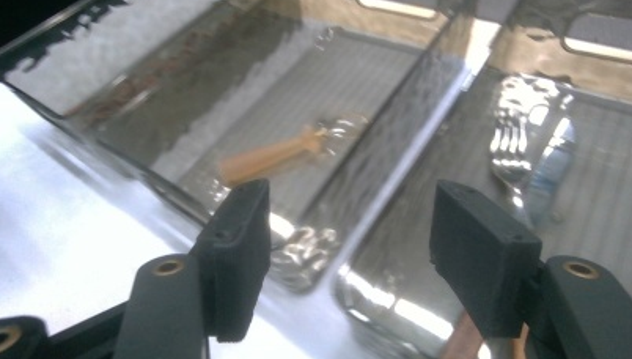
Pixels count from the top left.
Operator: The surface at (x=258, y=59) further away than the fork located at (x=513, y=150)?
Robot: yes
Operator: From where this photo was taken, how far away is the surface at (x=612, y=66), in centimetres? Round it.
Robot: about 25 centimetres
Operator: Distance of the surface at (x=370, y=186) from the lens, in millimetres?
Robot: about 224 millimetres
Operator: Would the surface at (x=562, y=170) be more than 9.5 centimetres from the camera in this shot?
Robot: yes
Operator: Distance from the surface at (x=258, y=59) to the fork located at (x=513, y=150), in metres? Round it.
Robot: about 0.23 metres
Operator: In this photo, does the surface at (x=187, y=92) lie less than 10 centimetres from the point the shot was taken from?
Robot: no
